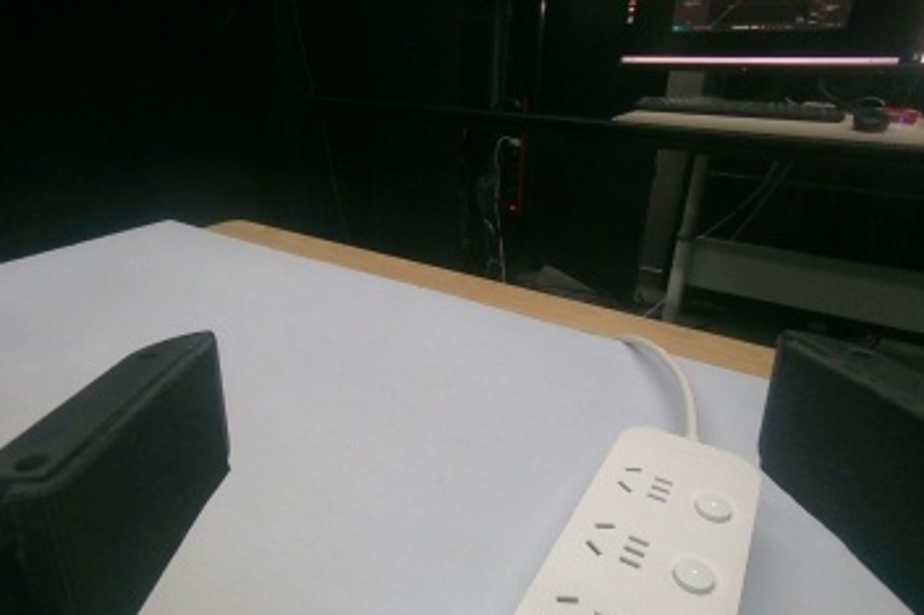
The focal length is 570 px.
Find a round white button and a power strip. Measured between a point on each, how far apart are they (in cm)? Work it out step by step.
Round white button: pixel (694, 579), depth ≈ 20.9 cm
Power strip: pixel (645, 563), depth ≈ 21.9 cm
Offset across the image ≈ 1.5 cm
Depth offset = 21.9 - 20.9 = 1.0 cm
Distance = √(offset across the image² + depth offset²) = √(1.5² + 1.0²) = 1.8 cm
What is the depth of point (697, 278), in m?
1.777
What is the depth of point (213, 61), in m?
1.139
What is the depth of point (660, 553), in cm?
22.3
